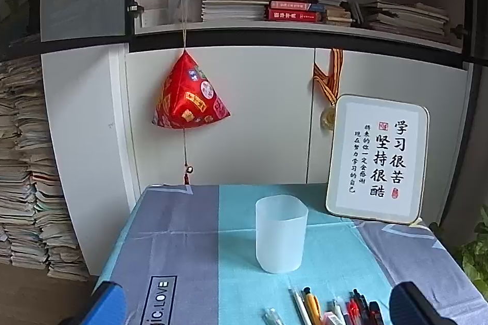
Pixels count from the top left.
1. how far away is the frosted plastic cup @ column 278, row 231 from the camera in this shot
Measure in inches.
It's roughly 16.8 in from the lens.
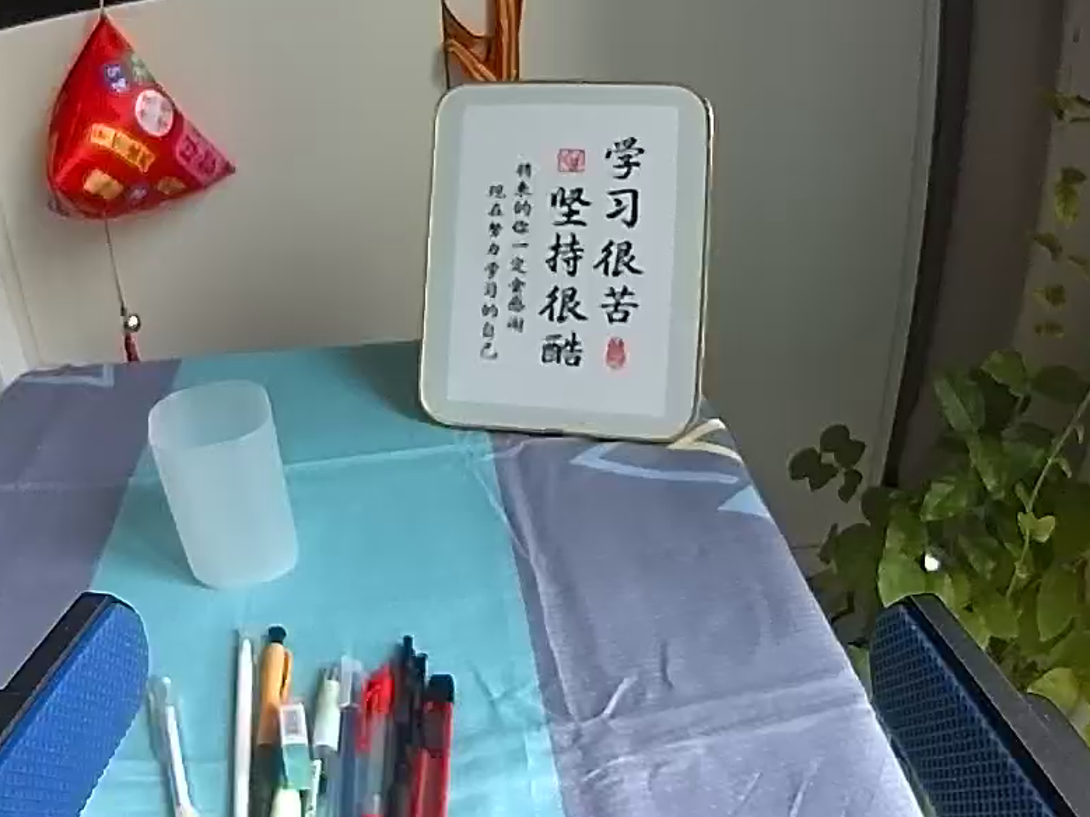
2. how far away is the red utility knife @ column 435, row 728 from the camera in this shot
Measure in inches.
It's roughly 14.0 in from the lens.
